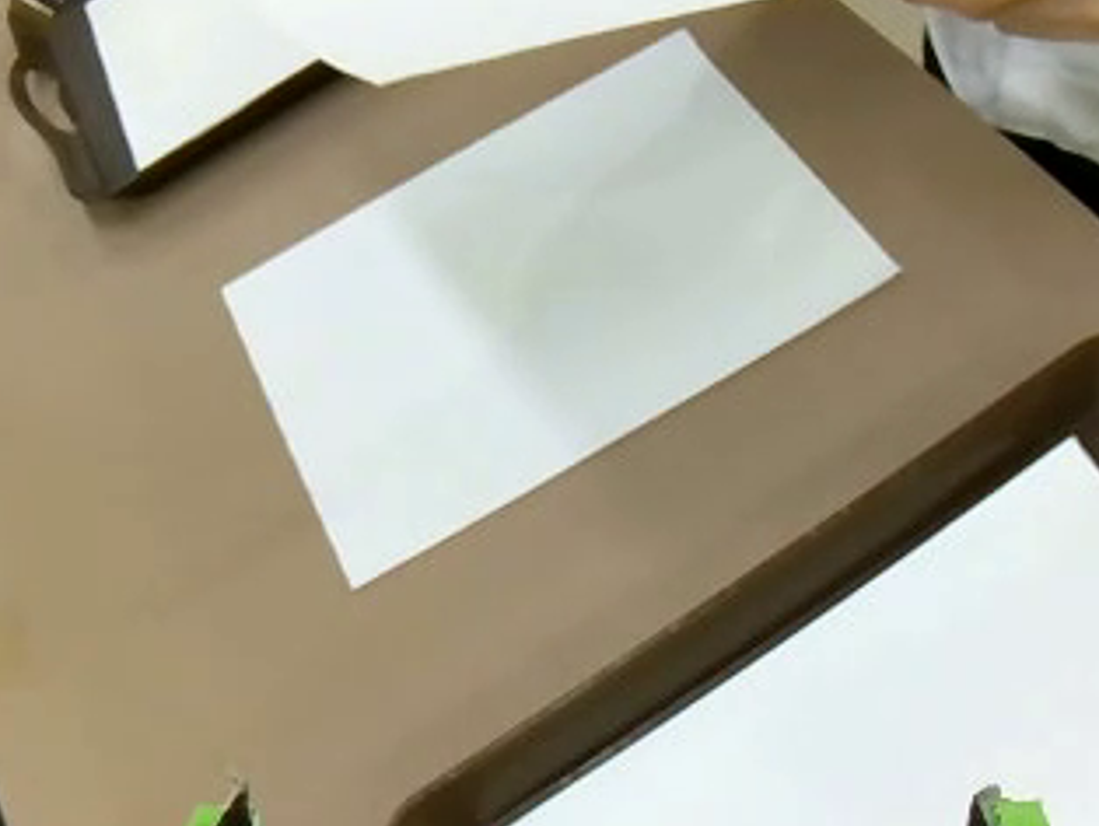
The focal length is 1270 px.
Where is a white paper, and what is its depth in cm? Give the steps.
Location: (628, 243)
Edges: (288, 439), (792, 151)
Apparent size = sqrt((792 - 288)**2 + (439 - 151)**2) = 580 px
Real size ~ 29.3 cm
Depth = focal length * real size / apparent size = 1270 * 29.3 / 580 = 64.2 cm
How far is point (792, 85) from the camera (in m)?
0.655
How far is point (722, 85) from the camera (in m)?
0.665
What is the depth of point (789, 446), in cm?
55.3
